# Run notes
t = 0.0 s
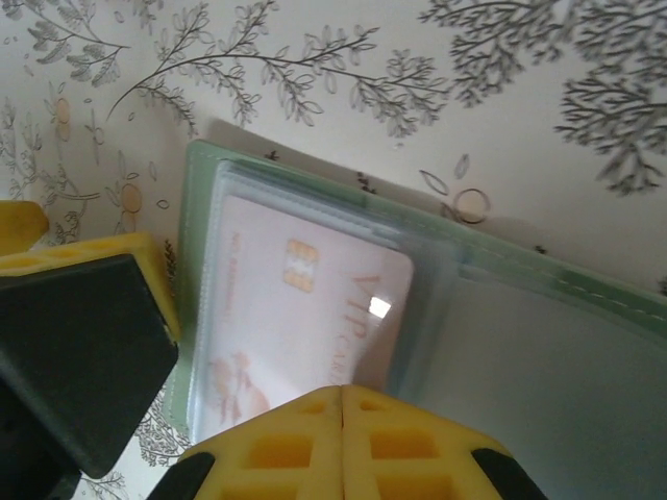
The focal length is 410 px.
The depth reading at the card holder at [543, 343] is eight centimetres.
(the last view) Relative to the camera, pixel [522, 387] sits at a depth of eight centimetres.
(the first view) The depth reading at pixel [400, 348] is ten centimetres.
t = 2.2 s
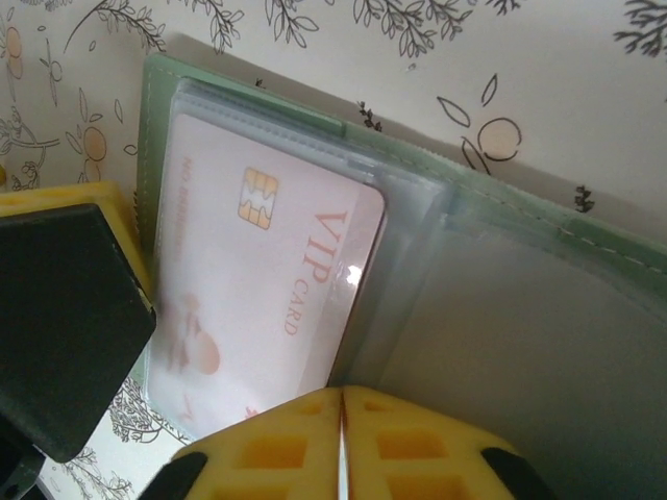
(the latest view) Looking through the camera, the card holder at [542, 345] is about seven centimetres away.
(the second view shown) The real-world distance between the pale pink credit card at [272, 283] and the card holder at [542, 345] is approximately six centimetres.
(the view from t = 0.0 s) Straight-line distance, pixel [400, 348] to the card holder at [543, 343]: three centimetres.
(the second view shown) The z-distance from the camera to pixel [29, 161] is sixteen centimetres.
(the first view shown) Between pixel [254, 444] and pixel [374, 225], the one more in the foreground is pixel [254, 444].
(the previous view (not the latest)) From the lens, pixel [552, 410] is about eight centimetres away.
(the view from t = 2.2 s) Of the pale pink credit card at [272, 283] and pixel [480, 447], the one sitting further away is the pale pink credit card at [272, 283].
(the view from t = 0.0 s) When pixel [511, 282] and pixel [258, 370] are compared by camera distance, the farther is pixel [258, 370].
